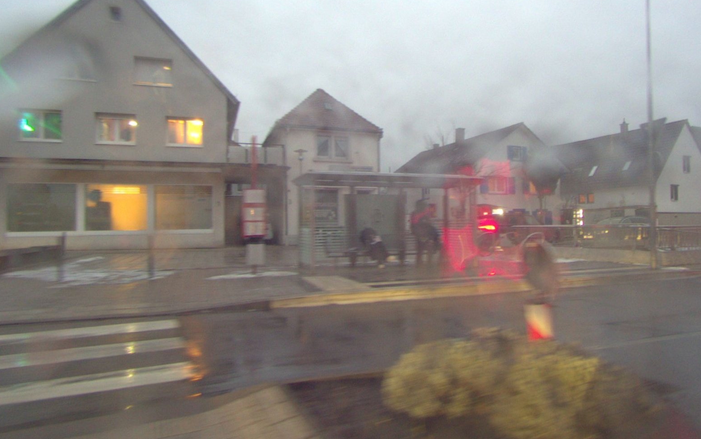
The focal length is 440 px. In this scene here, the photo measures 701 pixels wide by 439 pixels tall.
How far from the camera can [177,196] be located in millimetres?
22069

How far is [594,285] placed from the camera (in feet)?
31.1

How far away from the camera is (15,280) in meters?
9.19

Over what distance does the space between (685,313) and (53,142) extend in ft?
77.9

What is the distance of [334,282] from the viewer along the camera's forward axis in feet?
28.1

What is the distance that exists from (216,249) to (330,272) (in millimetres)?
13759

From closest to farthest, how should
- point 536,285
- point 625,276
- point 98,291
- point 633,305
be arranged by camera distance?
point 633,305 → point 98,291 → point 536,285 → point 625,276

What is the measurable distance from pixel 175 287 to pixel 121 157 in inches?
607

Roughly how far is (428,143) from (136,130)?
13.9m

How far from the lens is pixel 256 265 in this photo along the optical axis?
11.4 metres

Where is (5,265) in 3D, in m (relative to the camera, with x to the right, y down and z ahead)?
(-8.98, 1.14, 11.77)

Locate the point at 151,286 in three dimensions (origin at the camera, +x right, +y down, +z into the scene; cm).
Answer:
(-382, 123, 864)

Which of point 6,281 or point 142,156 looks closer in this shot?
point 6,281

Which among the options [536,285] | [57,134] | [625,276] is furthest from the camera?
[57,134]

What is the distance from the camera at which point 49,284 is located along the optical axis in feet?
28.5

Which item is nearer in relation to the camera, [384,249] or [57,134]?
[384,249]

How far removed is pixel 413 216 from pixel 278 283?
457 centimetres

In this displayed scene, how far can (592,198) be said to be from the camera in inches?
1618

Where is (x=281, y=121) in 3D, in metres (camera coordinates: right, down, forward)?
(-3.70, -5.07, 23.83)

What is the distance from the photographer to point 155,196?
71.6 ft

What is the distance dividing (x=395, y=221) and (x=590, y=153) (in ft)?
129

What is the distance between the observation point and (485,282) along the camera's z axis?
871cm
